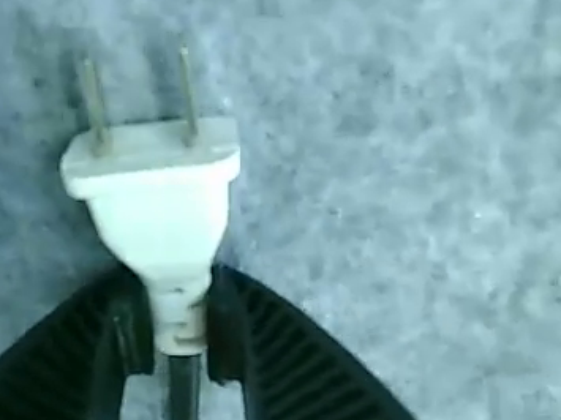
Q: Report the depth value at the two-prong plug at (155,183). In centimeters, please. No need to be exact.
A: approximately 10 cm
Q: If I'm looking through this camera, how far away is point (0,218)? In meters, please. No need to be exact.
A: approximately 0.11 m
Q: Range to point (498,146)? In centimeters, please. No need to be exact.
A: approximately 11 cm
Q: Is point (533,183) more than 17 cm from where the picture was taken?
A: no
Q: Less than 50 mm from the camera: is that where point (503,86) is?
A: no
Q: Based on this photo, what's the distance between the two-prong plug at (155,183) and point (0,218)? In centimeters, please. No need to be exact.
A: approximately 3 cm
